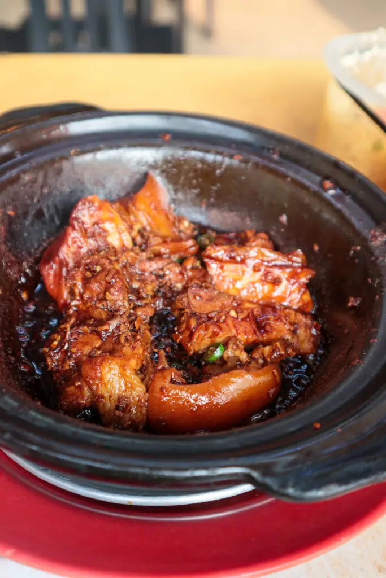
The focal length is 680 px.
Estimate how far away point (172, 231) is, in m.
0.358
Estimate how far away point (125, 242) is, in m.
0.339
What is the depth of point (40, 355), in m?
0.297
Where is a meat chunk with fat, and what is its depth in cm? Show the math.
Pixel: (239, 323)
Opposite edges: (177, 312), (318, 333)
Size in the image = √((318 - 177)² + (333 - 312)²) = 143 px
Real size ≈ 6.5 cm
Distance = focal length × real size / size in the image = 680 × 6.5 / 143 = 30.9 cm
